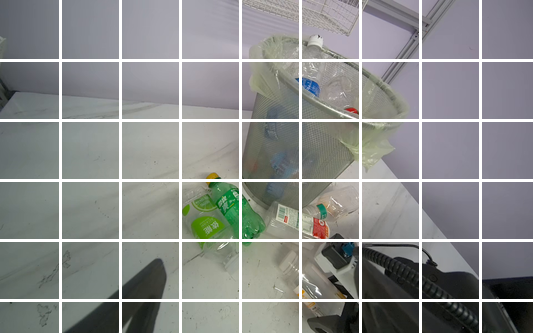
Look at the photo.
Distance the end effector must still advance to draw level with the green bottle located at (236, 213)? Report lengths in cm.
22.4 cm.
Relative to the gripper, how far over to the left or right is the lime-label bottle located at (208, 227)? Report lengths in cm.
9.0 cm to the left.
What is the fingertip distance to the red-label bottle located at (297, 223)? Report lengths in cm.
30.1 cm.
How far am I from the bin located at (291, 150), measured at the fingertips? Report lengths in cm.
24.3 cm.
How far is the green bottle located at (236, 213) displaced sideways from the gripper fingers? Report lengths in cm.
4.5 cm to the left.
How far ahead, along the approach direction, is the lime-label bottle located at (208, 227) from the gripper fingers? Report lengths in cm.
18.6 cm.
